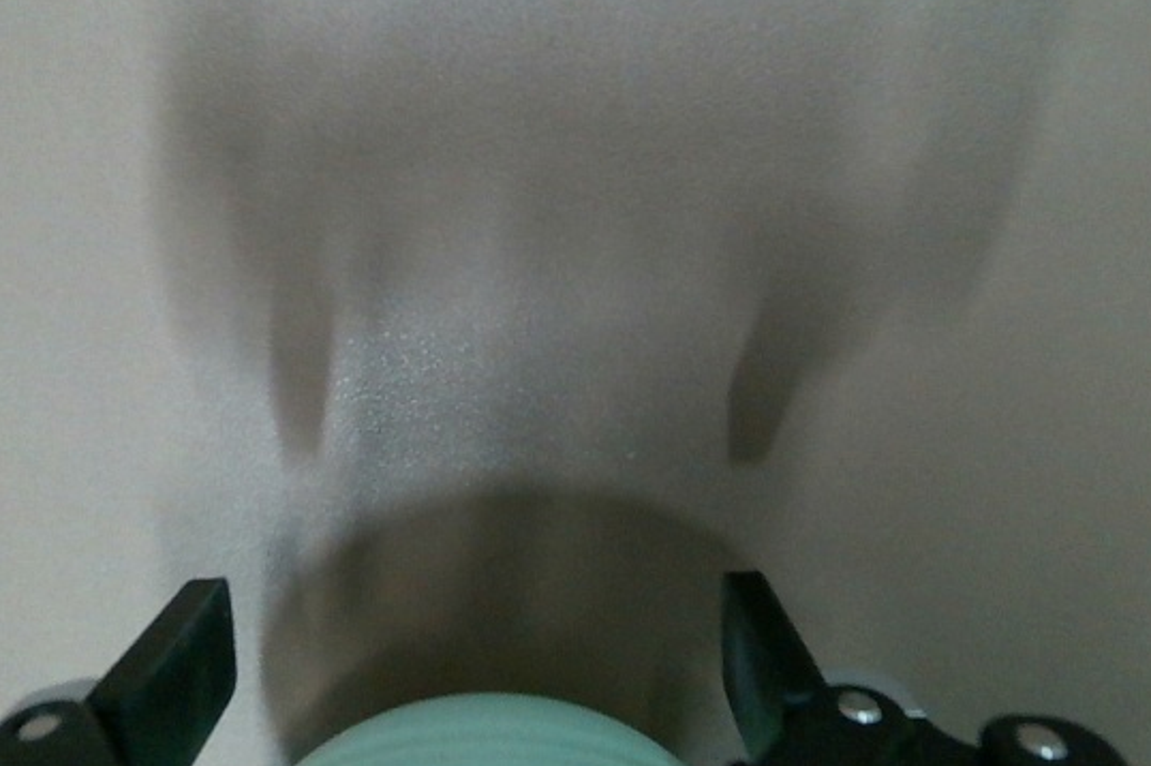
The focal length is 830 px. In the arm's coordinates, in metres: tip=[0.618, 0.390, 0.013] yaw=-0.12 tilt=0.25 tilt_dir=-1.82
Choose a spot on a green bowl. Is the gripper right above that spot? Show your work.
Green bowl: pixel (471, 741)
Spot straight below the gripper: (487, 537)
Gap right in the picture ≈ -0.003 m
Gap up in the picture ≈ -0.036 m
Picture right, in the arm's axes = (cos(yaw), sin(yaw)) = (cos(-0.12), sin(-0.12)) = (0.993, -0.120)
Picture up, in the arm's axes = (-sin(yaw), cos(yaw)) = (0.120, 0.993)
Move = gap right · picture right + gap up · picture up = -0.003 · (0.993, -0.120) + (-0.036) · (0.120, 0.993) = (-0.007, -0.035) m
Goal = tip + move = (0.618, 0.390) + (-0.007, -0.035) = (0.611, 0.355) m
Length of the move = √((-0.007)² + (-0.035)²) = 0.036 m
Lined up (within 0.02 m)? 0.036 ≥ 0.02, so no
